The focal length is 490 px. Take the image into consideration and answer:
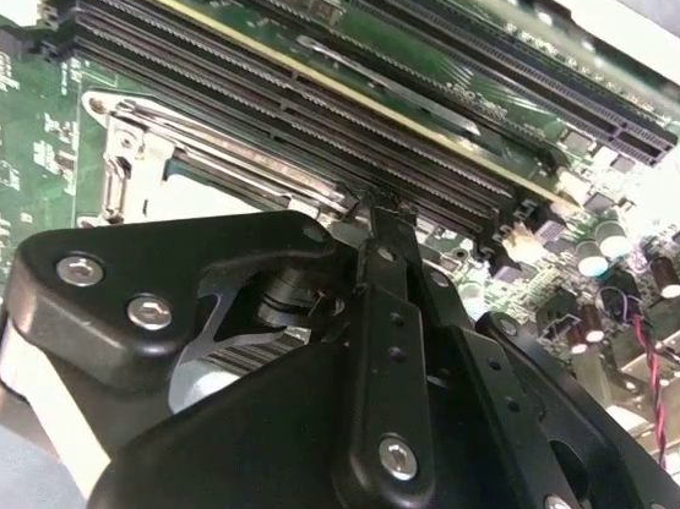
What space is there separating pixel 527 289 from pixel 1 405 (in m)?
0.152

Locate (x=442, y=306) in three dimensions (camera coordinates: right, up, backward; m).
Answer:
(0.024, -0.012, -0.111)

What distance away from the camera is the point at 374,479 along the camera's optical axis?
0.059m

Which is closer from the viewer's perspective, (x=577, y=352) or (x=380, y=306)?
(x=380, y=306)

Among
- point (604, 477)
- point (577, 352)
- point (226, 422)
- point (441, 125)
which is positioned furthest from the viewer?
point (577, 352)

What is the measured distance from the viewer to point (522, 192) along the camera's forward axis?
0.136 meters

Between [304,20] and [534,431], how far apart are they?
0.353 feet

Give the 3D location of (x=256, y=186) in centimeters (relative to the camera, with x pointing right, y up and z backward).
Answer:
(-2.7, 2.2, -15.7)

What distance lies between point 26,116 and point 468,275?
0.520 feet

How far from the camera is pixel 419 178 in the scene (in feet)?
0.478

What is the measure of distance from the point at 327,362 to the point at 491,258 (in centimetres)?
8.2

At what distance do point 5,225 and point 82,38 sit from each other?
0.340ft

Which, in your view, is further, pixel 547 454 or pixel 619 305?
pixel 619 305

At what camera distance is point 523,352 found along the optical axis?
0.108 meters

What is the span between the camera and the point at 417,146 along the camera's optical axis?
13.8 cm

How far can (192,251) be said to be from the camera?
86 millimetres

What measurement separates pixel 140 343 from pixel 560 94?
0.347 ft

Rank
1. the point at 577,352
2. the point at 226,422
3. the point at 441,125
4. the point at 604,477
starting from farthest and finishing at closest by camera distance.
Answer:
the point at 577,352 > the point at 441,125 > the point at 604,477 > the point at 226,422

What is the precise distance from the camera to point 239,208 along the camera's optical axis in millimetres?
160

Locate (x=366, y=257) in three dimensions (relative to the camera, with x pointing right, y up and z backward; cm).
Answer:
(0.6, -0.1, -11.3)

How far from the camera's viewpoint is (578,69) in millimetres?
119

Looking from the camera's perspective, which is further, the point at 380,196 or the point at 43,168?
the point at 43,168

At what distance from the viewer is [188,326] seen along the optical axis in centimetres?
7.2
